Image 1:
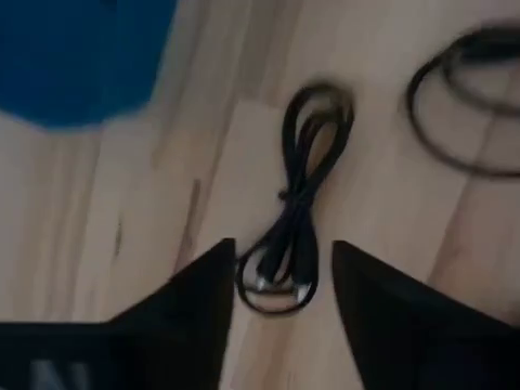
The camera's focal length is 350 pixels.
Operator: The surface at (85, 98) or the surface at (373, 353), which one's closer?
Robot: The surface at (373, 353).
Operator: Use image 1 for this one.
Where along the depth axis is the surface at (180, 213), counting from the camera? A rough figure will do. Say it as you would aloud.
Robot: Eight inches.
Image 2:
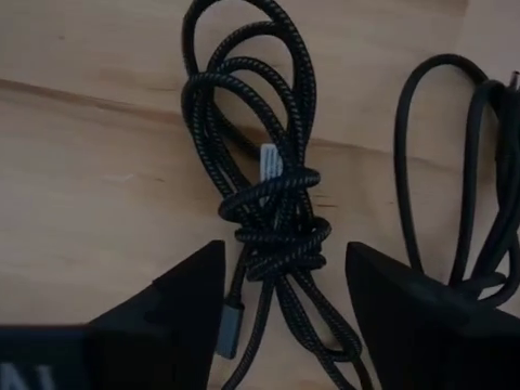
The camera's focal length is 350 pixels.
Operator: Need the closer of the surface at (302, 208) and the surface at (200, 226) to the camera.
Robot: The surface at (302, 208).
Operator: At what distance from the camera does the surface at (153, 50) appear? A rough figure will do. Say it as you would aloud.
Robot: Six inches.
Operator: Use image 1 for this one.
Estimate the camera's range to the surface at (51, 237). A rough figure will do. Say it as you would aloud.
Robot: Nine inches.
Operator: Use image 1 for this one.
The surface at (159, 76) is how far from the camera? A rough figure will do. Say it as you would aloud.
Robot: Eight inches.
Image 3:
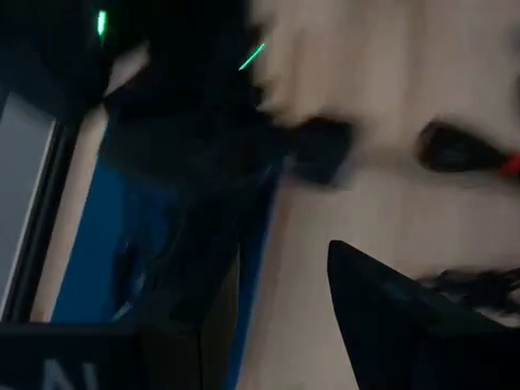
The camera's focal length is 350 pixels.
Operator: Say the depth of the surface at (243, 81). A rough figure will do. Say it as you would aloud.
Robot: Eight inches.
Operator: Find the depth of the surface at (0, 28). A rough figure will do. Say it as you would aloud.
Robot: Four inches.
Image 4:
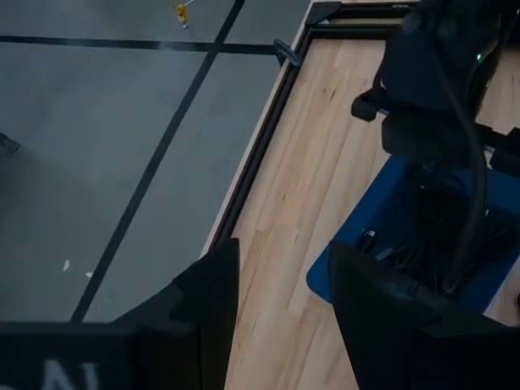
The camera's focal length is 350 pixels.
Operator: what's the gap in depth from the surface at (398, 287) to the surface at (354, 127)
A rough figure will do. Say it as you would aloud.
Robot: Twenty-one inches.
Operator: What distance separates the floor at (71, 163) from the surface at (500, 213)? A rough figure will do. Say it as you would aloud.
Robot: Ninety-one inches.
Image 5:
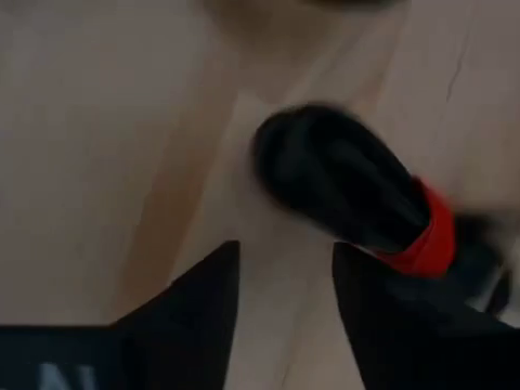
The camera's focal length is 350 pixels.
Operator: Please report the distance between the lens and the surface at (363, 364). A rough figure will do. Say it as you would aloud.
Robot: Three inches.
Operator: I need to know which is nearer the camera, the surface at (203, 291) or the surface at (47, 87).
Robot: The surface at (203, 291).
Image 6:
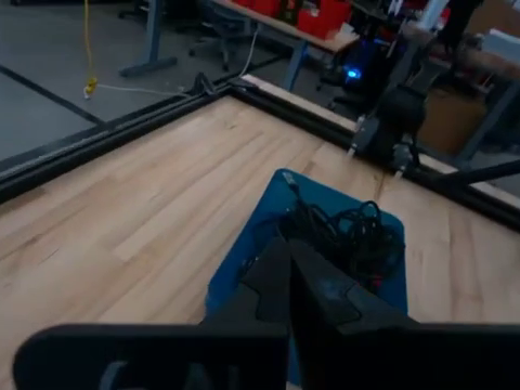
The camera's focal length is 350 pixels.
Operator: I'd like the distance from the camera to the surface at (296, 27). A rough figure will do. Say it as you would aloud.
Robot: Eighty-six inches.
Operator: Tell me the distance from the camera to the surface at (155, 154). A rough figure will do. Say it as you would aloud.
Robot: Twenty-two inches.
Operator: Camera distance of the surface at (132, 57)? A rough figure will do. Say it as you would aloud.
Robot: One hundred twenty-eight inches.
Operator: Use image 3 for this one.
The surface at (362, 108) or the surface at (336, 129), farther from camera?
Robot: The surface at (362, 108).
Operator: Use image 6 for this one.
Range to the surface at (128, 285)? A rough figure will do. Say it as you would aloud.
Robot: Fourteen inches.
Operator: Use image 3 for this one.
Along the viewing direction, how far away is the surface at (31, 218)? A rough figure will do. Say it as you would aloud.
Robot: Sixteen inches.
